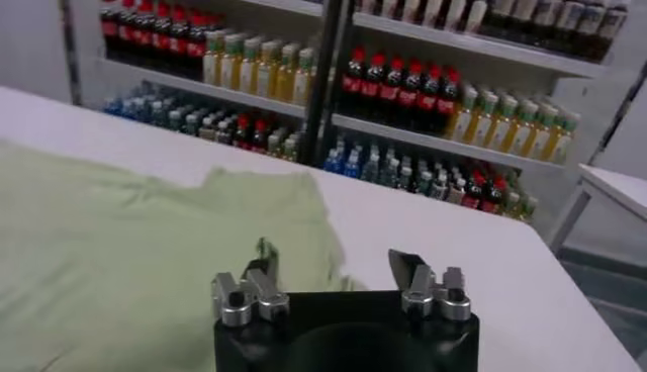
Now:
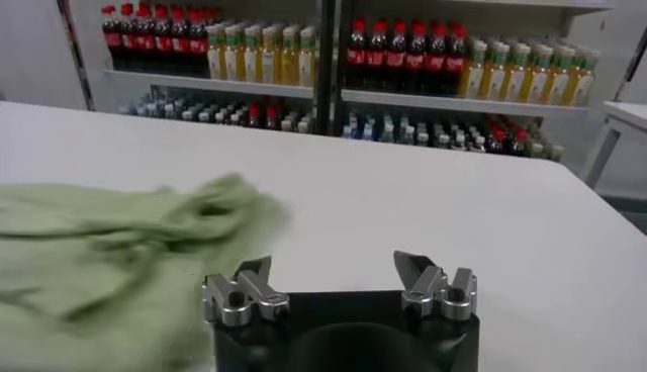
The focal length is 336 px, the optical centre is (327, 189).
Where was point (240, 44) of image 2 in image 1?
[238, 54]
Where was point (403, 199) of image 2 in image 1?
[374, 244]
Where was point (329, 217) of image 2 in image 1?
[295, 255]
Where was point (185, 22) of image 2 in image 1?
[186, 24]
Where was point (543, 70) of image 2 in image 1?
[527, 124]
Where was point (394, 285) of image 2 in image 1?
hidden
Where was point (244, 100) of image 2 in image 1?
[234, 108]
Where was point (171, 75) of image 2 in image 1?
[163, 73]
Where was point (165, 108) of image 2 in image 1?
[153, 105]
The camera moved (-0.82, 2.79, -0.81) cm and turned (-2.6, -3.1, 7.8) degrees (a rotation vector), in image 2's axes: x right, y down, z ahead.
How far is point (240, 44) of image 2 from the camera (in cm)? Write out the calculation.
Match in image 1: (238, 54)
Lens distortion: small
Corrected for the turn = (238, 54) rotated by (2.6, 3.1, -7.8) degrees = (237, 50)
Parallax in y = 50 - 44 = 6 px, too small to triangulate
Depth ≈ 129.1 cm
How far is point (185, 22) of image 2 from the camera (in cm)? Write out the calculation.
Match in image 1: (186, 24)
Lens distortion: small
Corrected for the turn = (186, 24) rotated by (2.6, 3.1, -7.8) degrees = (182, 28)
Parallax in y = 28 - 22 = 6 px, too small to triangulate
Depth ≈ 128.2 cm
